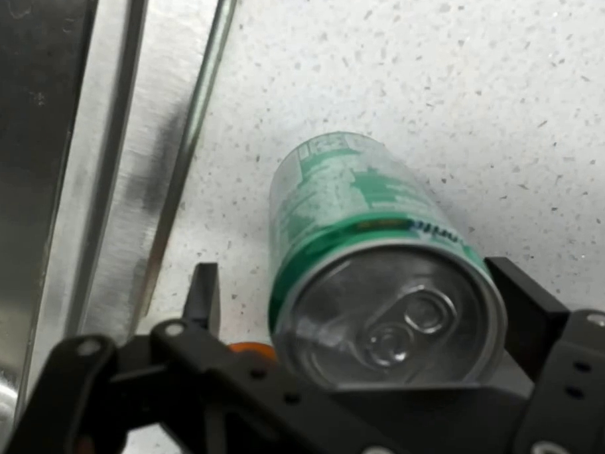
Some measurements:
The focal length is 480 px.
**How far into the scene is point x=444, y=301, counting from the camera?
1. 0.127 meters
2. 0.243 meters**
1.

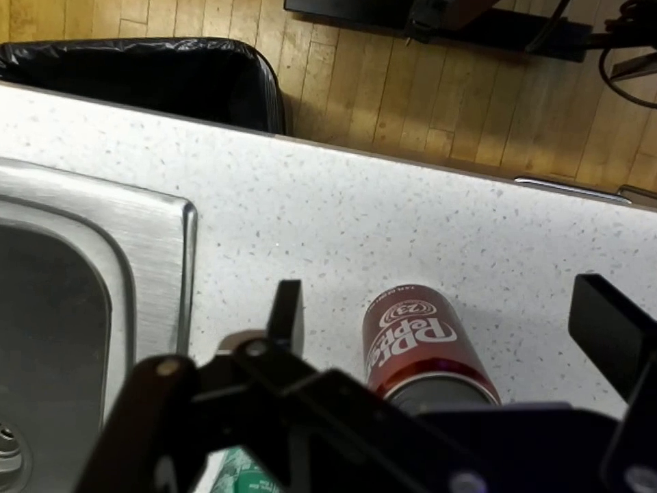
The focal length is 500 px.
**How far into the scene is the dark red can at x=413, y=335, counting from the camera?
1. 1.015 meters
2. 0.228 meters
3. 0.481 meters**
2.

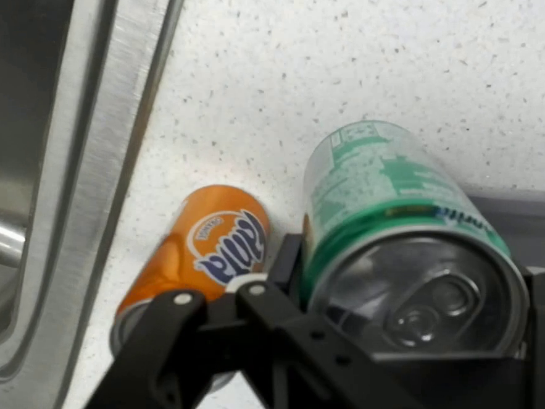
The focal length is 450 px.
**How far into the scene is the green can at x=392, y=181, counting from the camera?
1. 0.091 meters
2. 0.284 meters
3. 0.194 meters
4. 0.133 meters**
4.

